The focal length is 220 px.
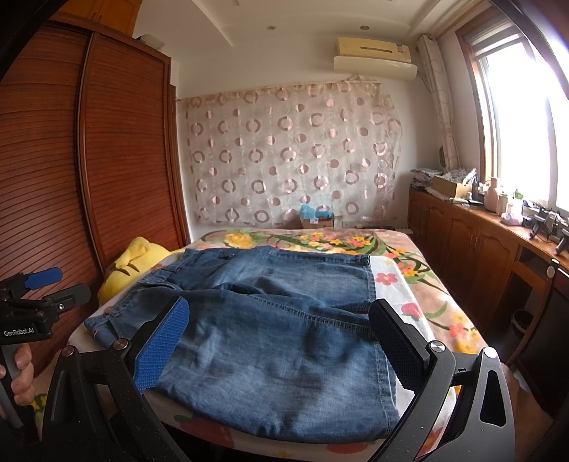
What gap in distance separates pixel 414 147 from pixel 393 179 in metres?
0.450

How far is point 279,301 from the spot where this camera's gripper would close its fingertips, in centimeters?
23.2

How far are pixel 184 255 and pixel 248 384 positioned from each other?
1.538ft

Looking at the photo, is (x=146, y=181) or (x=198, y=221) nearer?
(x=146, y=181)

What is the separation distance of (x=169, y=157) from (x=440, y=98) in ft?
7.749

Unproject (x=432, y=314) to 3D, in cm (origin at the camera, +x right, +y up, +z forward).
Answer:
(56.9, -29.1, 62.3)

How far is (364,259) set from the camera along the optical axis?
0.521m

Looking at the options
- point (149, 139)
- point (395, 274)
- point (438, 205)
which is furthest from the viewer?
point (438, 205)

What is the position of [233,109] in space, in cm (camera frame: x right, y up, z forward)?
(-44.9, 128.4, 194.1)

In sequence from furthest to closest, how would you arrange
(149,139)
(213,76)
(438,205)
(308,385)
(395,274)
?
1. (213,76)
2. (438,205)
3. (149,139)
4. (395,274)
5. (308,385)

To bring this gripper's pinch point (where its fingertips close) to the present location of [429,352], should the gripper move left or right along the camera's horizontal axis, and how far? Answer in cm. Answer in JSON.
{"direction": "right", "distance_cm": 5.7}

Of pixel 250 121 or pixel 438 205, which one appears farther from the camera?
pixel 250 121

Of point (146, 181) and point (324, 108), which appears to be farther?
point (324, 108)

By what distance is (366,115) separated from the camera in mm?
1786

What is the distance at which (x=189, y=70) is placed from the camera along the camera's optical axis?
1817mm

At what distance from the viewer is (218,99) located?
6.301 feet

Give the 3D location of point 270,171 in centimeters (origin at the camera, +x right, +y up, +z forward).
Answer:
(-7.2, 63.5, 213.2)

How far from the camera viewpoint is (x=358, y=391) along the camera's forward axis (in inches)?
8.09

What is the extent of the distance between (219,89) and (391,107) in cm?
177.9

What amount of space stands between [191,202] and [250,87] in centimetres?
141.4

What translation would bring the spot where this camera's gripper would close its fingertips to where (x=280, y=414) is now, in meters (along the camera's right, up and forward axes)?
(0.001, -0.161, 0.054)

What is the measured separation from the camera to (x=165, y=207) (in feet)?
4.134

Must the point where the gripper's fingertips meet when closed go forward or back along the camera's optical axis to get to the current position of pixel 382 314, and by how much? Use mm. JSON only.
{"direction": "back", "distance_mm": 38}

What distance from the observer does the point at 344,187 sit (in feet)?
6.833

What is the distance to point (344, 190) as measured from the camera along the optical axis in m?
2.093

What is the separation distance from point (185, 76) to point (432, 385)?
9.210 ft

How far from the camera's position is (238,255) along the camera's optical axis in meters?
0.549
